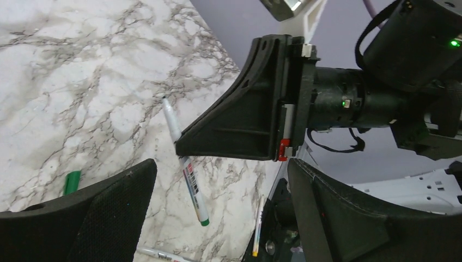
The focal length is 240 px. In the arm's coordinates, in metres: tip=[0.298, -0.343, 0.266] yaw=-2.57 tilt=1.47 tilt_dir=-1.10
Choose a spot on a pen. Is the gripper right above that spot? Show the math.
Pen: at (190, 183)
Where the gripper would land: (94, 223)
Offset right in the image ≈ 0.024 m
Offset up in the image ≈ 0.011 m
Image right, in the arm's axes = (cos(yaw), sin(yaw)) = (cos(-2.57), sin(-2.57)) = (-0.841, -0.541)
Image up, in the arm's axes = (-sin(yaw), cos(yaw)) = (0.541, -0.841)
Move = offset right × image right + offset up × image up = 0.024 × (-0.841, -0.541) + 0.011 × (0.541, -0.841) = (-0.014, -0.022) m
Goal = tip + move = (0.298, -0.343) + (-0.014, -0.022) = (0.284, -0.365) m
Length of the move = √((-0.014)² + (-0.022)²) = 0.026 m
Lined up (within 0.02 m)? 0.026 ≥ 0.02, so no
